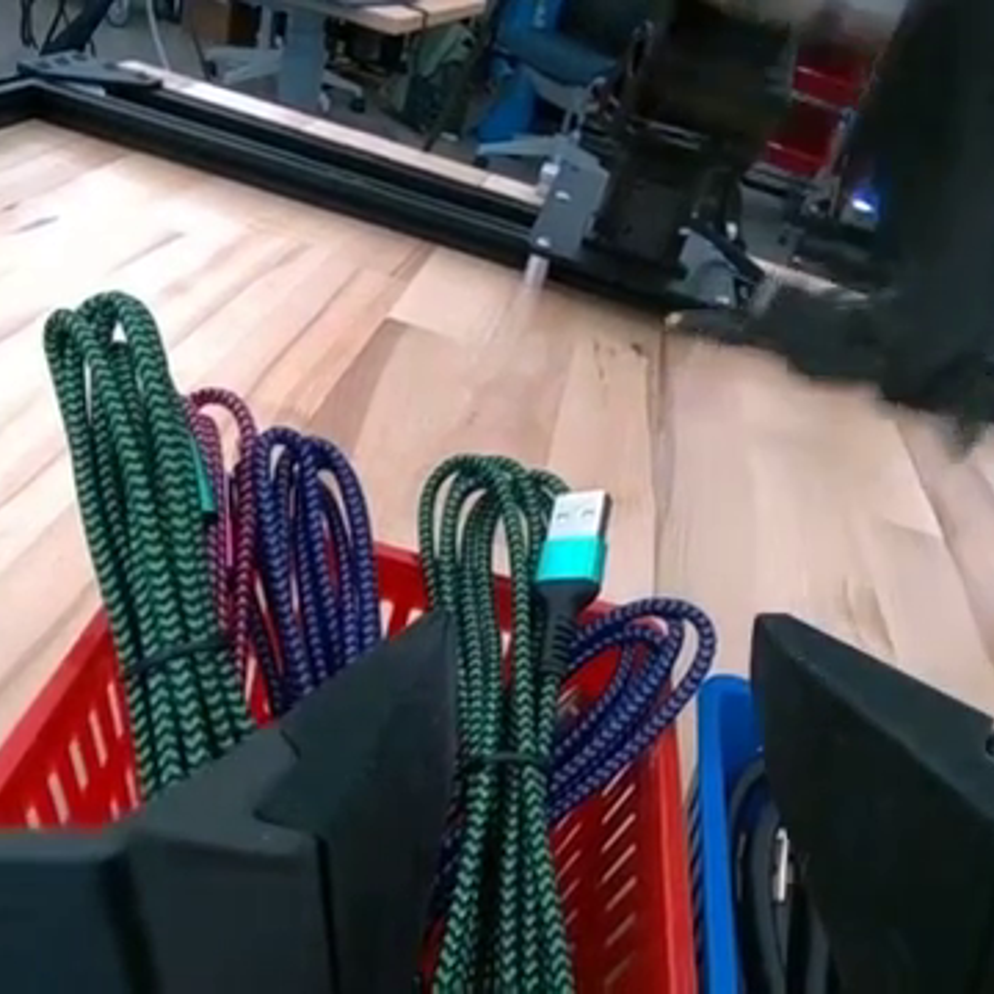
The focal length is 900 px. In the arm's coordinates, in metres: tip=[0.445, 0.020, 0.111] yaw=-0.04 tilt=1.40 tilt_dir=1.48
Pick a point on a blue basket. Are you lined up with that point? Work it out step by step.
Blue basket: pixel (727, 702)
Going straight down, the gripper lands at: (488, 949)
Offset right in the picture ≈ 0.050 m
Offset up in the picture ≈ 0.062 m
Picture right, in the arm's axes = (cos(yaw), sin(yaw)) = (cos(-0.04), sin(-0.04)) = (0.999, -0.040)
Picture up, in the arm's axes = (-sin(yaw), cos(yaw)) = (0.040, 0.999)
Move = offset right × picture right + offset up × picture up = 0.050 × (0.999, -0.040) + 0.062 × (0.040, 0.999) = (0.052, 0.060) m
Target = tip + move = (0.445, 0.020) + (0.052, 0.060) = (0.497, 0.080) m
Length of the move = √(0.052² + 0.060²) = 0.079 m
Lined up (within 0.02 m)? 0.079 ≥ 0.02, so no
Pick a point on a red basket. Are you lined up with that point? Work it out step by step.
Red basket: pixel (59, 774)
Going straight down, the gripper lands at: (488, 949)
Offset right in the picture ≈ -0.075 m
Offset up in the picture ≈ 0.022 m
Picture right, in the arm's axes = (cos(yaw), sin(yaw)) = (cos(-0.04), sin(-0.04)) = (0.999, -0.040)
Picture up, in the arm's axes = (-sin(yaw), cos(yaw)) = (0.040, 0.999)
Move = offset right × picture right + offset up × picture up = -0.075 × (0.999, -0.040) + 0.022 × (0.040, 0.999) = (-0.074, 0.025) m
Target = tip + move = (0.445, 0.020) + (-0.074, 0.025) = (0.371, 0.045) m
Length of the move = √((-0.074)² + 0.025²) = 0.078 m
Lined up (within 0.02 m)? 0.078 ≥ 0.02, so no
